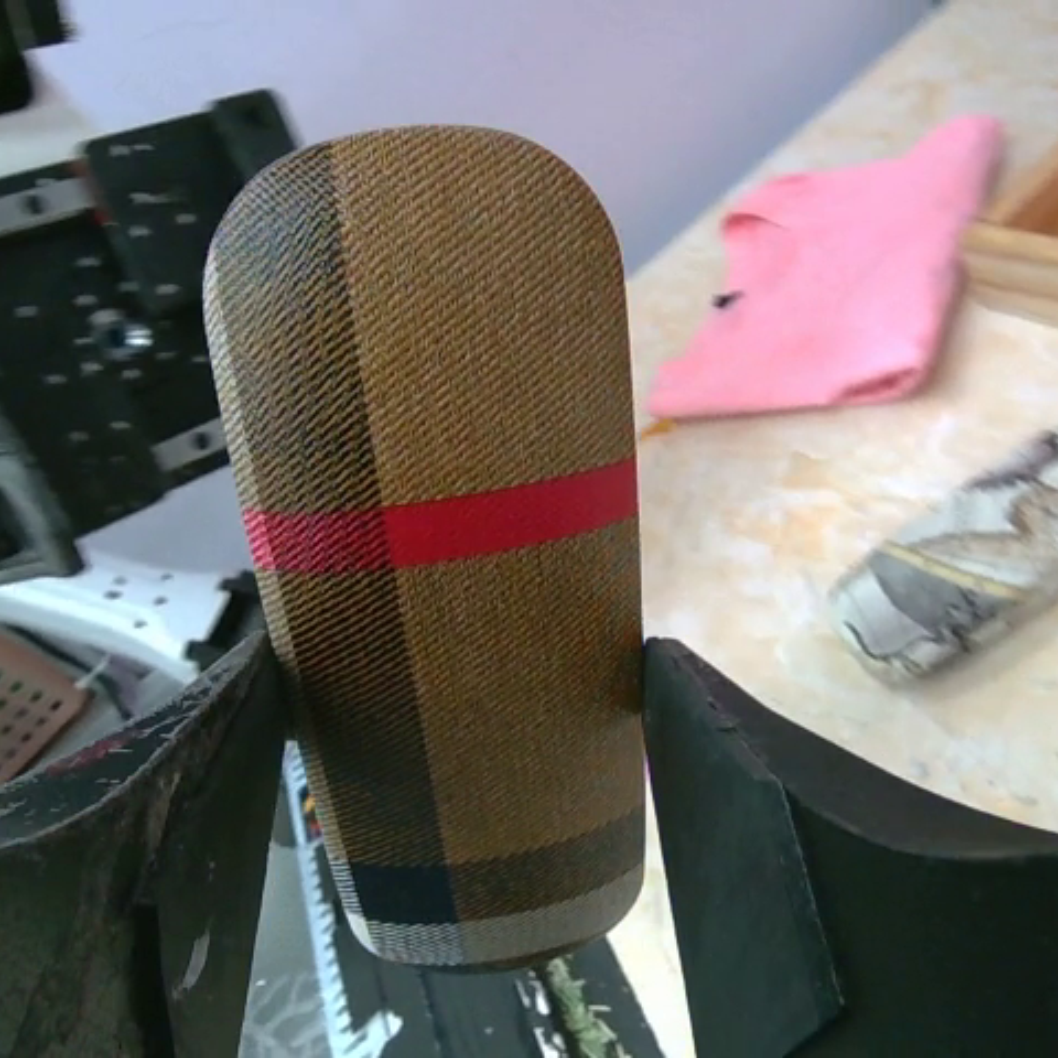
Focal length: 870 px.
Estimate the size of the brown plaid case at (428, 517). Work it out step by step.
Real span: about 13.1 cm
Edge pixels: (404, 128), (456, 966)
Span in the image = sqrt((456 - 404)^2 + (966 - 128)^2) = 840 px
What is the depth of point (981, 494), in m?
0.398
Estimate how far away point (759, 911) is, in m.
0.092
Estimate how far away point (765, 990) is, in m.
0.090
